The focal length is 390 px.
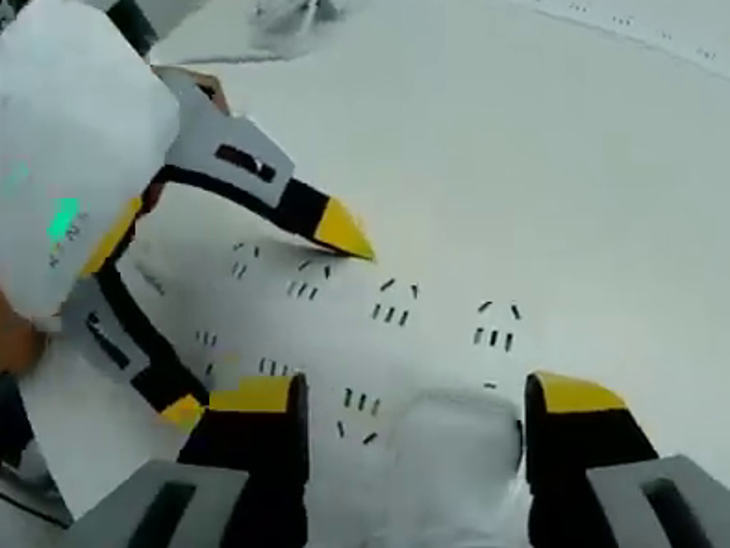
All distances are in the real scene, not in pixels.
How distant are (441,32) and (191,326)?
11.46 inches

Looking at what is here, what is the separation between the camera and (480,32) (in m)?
0.26

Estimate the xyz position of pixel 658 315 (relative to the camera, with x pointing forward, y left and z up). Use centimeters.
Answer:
(15.4, -14.3, -2.7)

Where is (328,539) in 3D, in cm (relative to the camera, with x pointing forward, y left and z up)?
(15.5, 2.1, -12.8)

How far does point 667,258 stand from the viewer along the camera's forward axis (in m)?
0.16

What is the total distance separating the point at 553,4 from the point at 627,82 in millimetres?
120

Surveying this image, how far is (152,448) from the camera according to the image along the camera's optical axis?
20.7 centimetres

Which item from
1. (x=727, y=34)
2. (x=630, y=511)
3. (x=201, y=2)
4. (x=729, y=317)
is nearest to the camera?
(x=630, y=511)

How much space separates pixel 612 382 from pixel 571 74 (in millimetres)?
210

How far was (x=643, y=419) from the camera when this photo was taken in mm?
139

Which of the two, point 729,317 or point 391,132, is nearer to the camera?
point 729,317

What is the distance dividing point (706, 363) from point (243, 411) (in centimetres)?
20.0

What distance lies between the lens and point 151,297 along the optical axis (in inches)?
9.87

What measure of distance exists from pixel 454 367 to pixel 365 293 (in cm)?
5.6

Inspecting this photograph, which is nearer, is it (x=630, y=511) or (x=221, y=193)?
(x=630, y=511)

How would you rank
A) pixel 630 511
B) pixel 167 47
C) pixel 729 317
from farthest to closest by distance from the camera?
pixel 167 47 > pixel 729 317 > pixel 630 511

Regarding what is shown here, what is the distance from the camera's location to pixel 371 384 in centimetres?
17.3

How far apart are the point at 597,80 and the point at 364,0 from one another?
0.25 metres

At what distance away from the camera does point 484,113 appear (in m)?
0.23

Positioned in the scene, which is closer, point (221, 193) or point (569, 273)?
point (221, 193)

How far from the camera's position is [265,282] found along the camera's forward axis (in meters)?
0.21

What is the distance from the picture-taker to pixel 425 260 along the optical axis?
0.670 feet

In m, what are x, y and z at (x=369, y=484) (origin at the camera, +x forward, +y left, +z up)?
(0.156, 0.001, -0.094)
